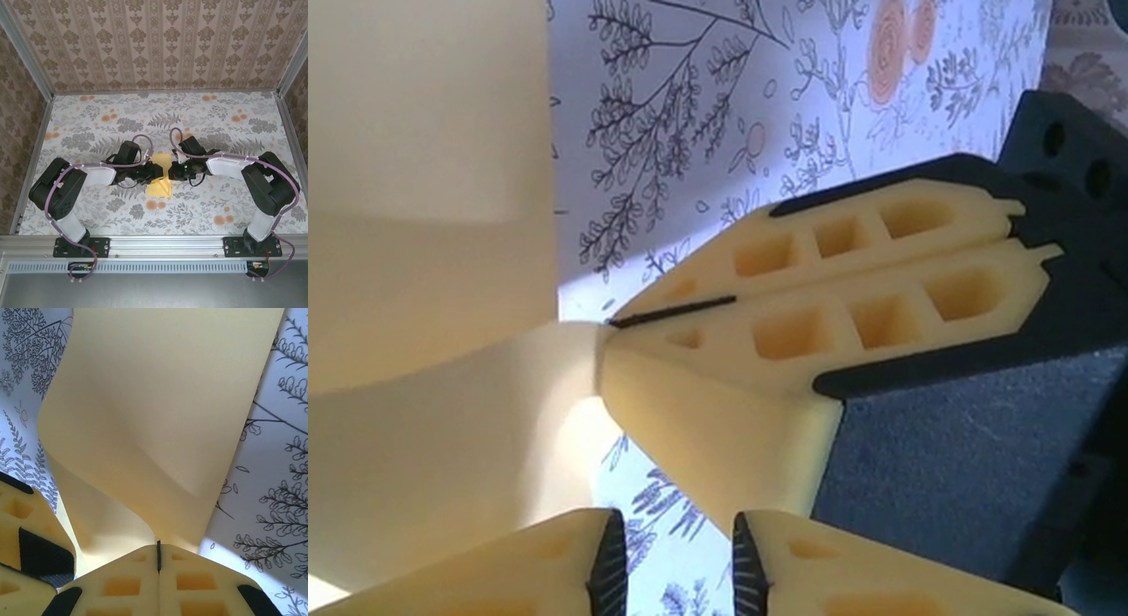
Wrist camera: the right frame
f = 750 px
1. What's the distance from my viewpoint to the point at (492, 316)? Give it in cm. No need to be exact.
12 cm
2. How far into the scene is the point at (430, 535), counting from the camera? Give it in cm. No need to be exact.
12 cm
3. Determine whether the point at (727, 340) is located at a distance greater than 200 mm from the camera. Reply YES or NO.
NO
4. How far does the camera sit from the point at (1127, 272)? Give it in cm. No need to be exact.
10 cm
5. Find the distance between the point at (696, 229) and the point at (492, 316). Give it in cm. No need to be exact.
6 cm
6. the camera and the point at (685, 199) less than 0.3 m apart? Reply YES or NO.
YES
